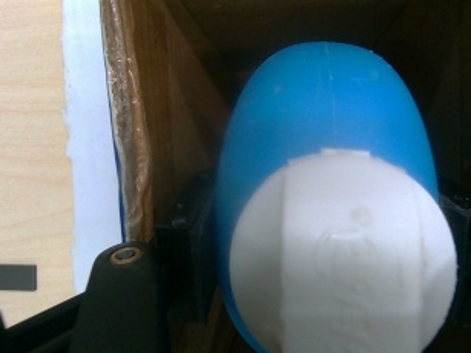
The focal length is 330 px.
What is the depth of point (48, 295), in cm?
25.9
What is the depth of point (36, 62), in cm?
25.3
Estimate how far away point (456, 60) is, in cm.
8.7
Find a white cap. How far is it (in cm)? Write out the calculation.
Location: (344, 264)
Edges: (230, 251), (454, 251)
Size in pixels = 454 - 230 = 224 px
True size ≈ 4.1 cm
Depth = focal length × true size / size in pixels = 330 × 4.1 / 224 = 6.0 cm
